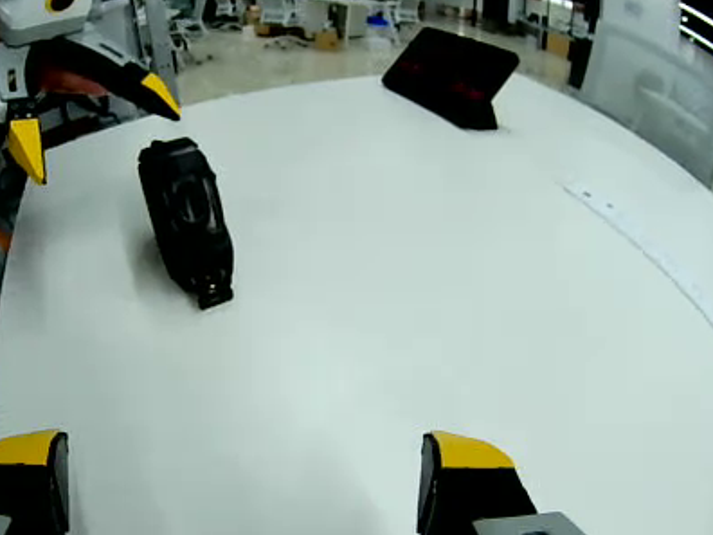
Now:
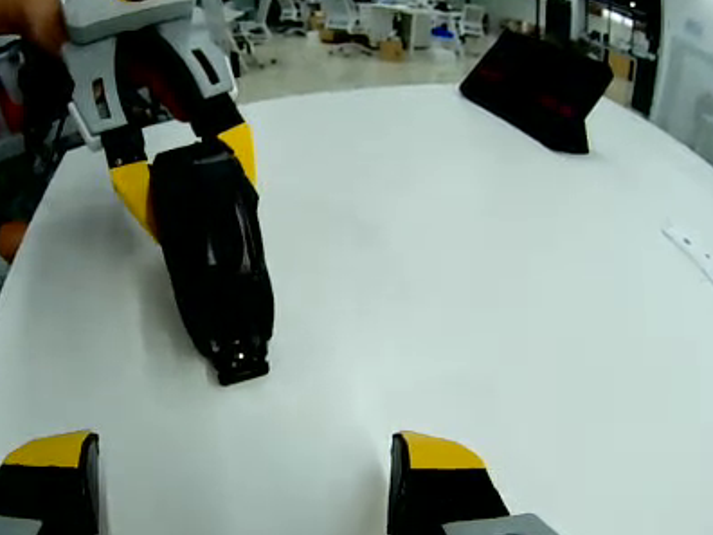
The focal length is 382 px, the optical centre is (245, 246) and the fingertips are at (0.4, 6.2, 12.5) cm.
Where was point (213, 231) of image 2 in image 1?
[189, 196]
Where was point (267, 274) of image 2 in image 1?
[231, 232]
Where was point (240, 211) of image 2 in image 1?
[206, 183]
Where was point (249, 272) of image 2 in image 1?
[219, 230]
